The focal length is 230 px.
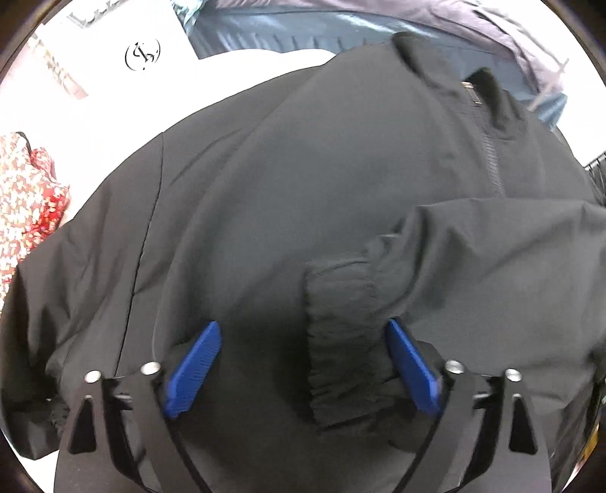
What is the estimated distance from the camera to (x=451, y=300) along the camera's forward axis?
4.50 inches

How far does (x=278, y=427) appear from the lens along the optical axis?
0.105 m

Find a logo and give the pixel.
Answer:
(139, 52)

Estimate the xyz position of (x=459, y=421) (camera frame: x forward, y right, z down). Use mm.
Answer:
(40, 44, 46)

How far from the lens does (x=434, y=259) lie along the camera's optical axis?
0.111m

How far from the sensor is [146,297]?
12.4 cm

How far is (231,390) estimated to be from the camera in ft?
0.359

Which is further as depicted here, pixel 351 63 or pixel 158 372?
pixel 351 63

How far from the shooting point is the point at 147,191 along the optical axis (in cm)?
13.6

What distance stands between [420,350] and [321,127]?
0.416ft

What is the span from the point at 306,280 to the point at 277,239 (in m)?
0.025

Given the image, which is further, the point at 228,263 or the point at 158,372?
the point at 228,263

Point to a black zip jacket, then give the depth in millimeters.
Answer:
(303, 182), 122 millimeters

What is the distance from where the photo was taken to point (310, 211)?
0.120 meters

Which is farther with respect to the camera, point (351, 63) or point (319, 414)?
point (351, 63)

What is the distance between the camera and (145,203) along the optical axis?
134mm

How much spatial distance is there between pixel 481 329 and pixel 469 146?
5.13 inches

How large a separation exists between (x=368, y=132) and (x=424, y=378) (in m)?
0.132

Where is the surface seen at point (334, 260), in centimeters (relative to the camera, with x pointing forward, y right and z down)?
(11.6, 1.7, 0.3)
